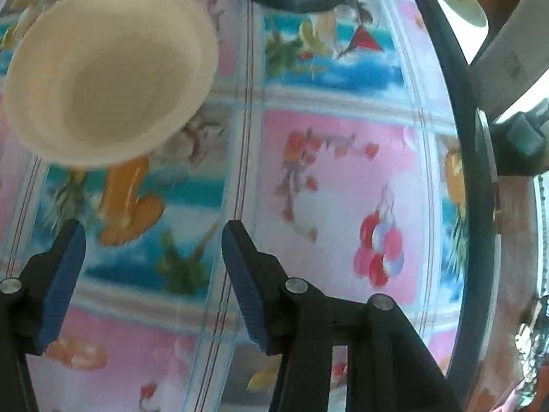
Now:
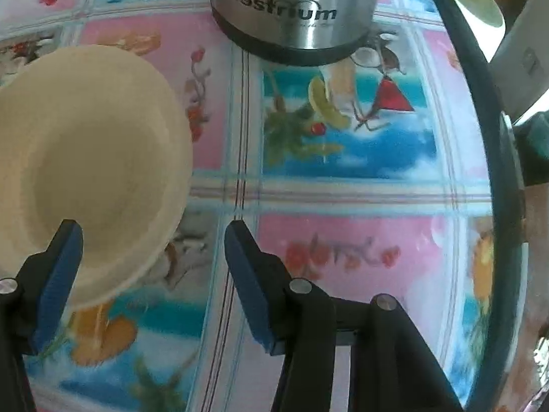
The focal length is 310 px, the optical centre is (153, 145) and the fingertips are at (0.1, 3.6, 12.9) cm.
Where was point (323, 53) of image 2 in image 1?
[310, 2]
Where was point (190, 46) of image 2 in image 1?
out of view
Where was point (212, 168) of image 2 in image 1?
[226, 76]
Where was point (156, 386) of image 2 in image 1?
[182, 259]
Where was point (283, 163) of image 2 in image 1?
[280, 76]
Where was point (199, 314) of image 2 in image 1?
[219, 187]
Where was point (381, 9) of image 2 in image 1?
out of view
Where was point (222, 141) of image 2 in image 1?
[233, 58]
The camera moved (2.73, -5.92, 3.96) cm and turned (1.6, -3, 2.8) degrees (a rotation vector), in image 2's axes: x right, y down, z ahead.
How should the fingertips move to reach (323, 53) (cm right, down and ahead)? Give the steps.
Match in image 1: (310, 2)
Lens distortion: too large to triangulate
Estimated depth ≈ 16.6 cm
Right of the camera ≈ 10.6 cm
Down from the camera ≈ -5.8 cm
Offset = (right, down, depth) − fingertips = (10.6, -5.8, 16.6) − (0.1, 3.6, 12.9) = (10.5, -9.4, 3.7) cm
Would the fingertips close on that exact spot? no
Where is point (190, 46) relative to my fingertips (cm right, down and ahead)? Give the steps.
Match in image 1: out of view, so can't triangulate
Estimated depth ≈ 21.0 cm
Right of the camera ≈ 2.6 cm
Down from the camera ≈ -7.0 cm
Offset = (right, down, depth) − fingertips = (2.6, -7.0, 21.0) − (0.1, 3.6, 12.9) = (2.5, -10.6, 8.1) cm
Would the fingertips close on that exact spot? no
